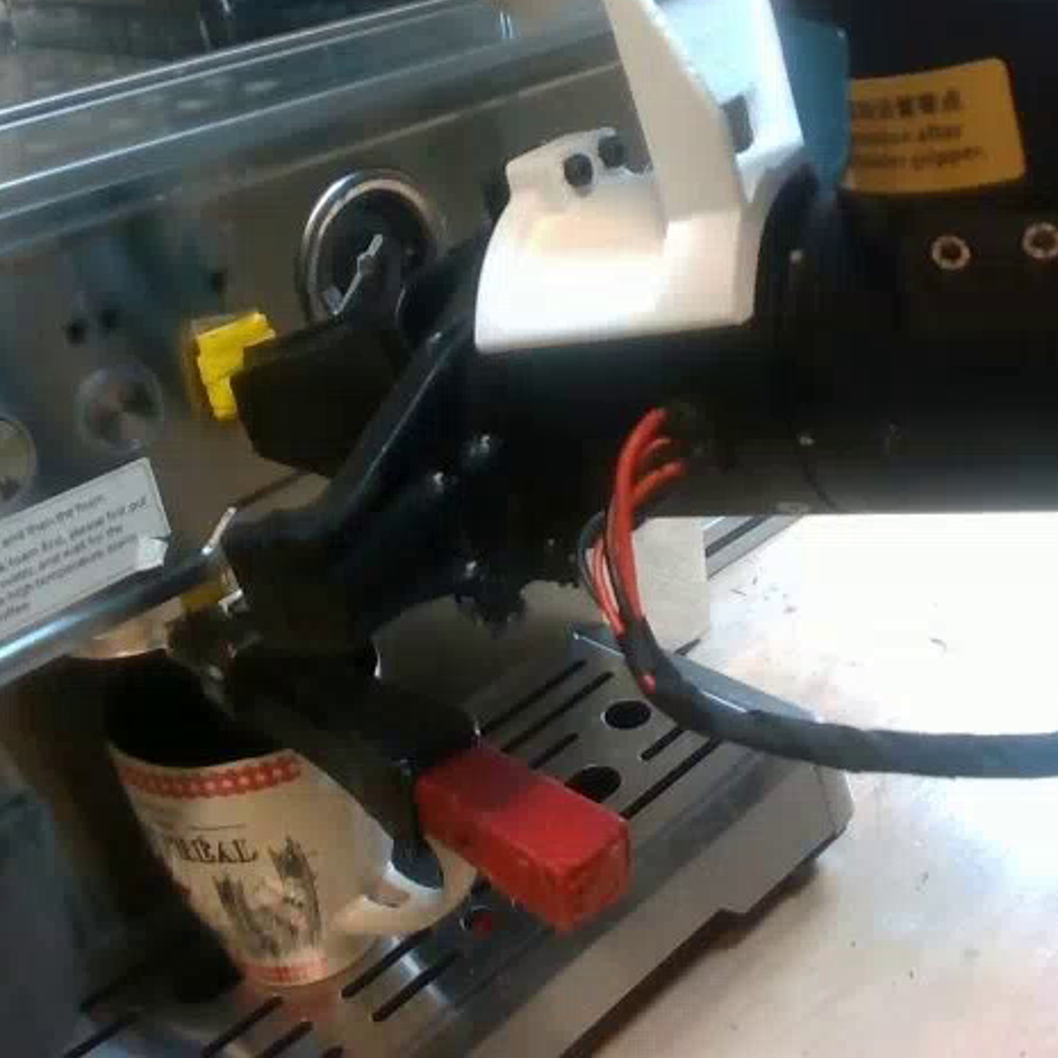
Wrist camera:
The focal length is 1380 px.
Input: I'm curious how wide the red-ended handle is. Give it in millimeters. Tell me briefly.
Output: 26 mm or so.
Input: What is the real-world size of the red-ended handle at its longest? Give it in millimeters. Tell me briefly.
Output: Maybe 51 mm.
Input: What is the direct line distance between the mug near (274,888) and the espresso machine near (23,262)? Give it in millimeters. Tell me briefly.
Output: I get 207 mm.
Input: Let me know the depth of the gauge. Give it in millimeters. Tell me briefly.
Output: About 331 mm.
